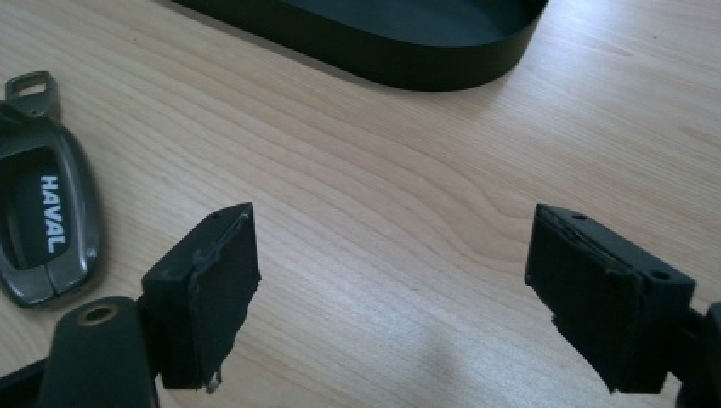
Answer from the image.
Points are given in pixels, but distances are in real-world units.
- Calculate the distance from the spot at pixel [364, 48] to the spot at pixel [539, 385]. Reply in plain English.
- Straight-line distance, the spot at pixel [364, 48] to the spot at pixel [539, 385]: 0.174m.
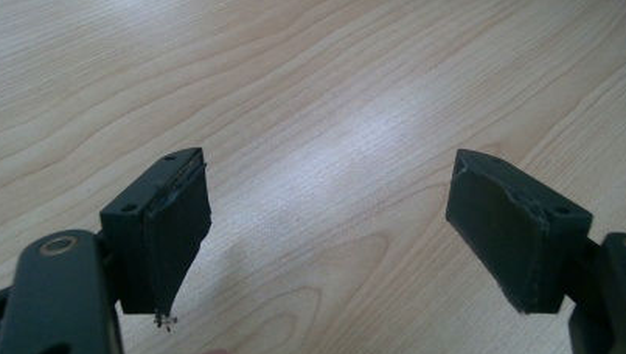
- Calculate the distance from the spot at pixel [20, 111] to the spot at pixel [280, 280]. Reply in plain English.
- Straight-line distance, the spot at pixel [20, 111] to the spot at pixel [280, 280]: 0.142m.
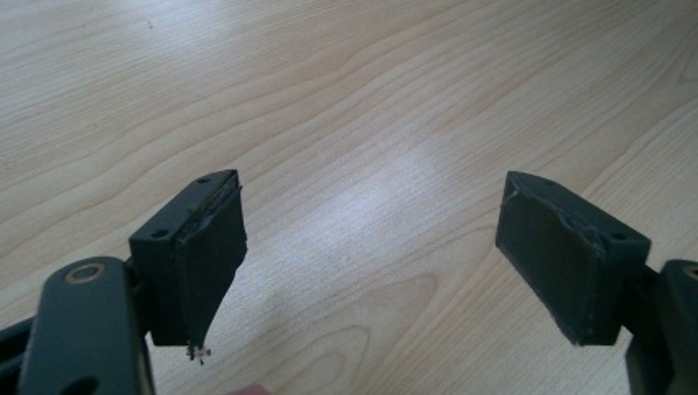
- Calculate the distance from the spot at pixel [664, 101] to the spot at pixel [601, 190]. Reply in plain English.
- Straight-line distance, the spot at pixel [664, 101] to the spot at pixel [601, 190]: 0.092m.
